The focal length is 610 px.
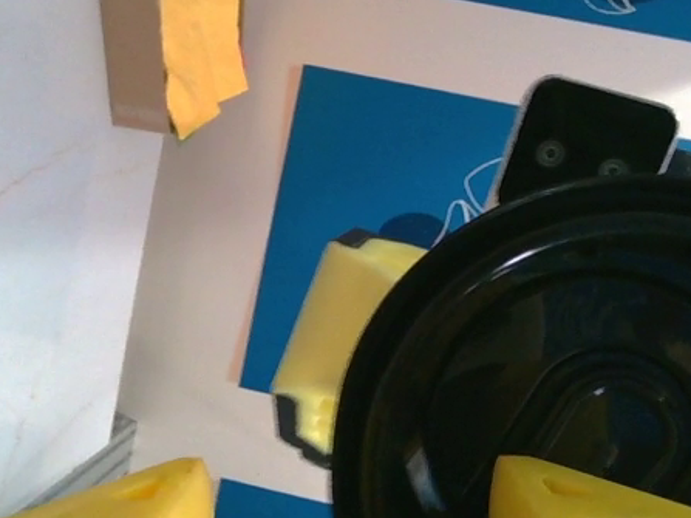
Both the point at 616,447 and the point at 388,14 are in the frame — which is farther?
the point at 388,14

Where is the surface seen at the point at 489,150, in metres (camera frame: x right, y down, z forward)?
(0.176, -0.133, 0.748)

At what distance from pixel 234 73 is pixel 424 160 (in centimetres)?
24.9

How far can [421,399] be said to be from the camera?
101 mm

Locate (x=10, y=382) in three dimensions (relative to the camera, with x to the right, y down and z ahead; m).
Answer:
(-0.275, 0.101, 0.491)

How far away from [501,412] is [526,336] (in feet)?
0.045

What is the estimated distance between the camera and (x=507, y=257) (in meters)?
0.092

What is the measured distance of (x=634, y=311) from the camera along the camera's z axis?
3.89 inches

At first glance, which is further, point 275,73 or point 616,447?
point 275,73

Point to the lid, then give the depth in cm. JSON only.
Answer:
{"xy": [588, 402], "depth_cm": 10.1}

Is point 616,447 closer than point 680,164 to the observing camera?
Yes

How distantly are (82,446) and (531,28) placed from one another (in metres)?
0.704

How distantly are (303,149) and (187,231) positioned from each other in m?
0.180

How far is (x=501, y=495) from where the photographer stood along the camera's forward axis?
0.087 meters

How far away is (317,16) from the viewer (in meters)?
0.747

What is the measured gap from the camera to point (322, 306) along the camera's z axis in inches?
5.01

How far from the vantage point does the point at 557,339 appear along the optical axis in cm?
10.1

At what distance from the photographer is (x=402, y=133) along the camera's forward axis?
0.752 m
